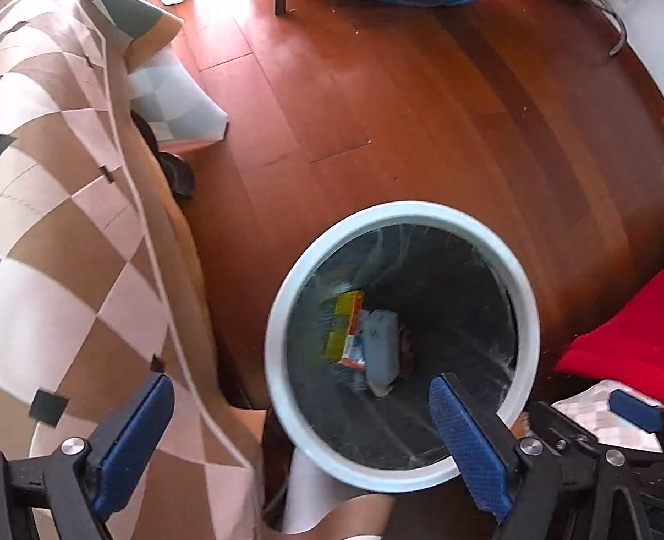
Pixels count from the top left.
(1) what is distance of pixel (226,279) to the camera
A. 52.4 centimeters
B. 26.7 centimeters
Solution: A
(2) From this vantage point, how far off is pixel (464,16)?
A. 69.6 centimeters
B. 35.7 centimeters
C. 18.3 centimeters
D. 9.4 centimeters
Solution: A
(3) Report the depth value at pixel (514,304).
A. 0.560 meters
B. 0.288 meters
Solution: B
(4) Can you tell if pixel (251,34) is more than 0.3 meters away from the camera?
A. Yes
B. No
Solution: A
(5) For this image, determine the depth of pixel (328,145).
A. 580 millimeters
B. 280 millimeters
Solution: A
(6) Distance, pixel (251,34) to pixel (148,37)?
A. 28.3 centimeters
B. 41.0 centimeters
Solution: B
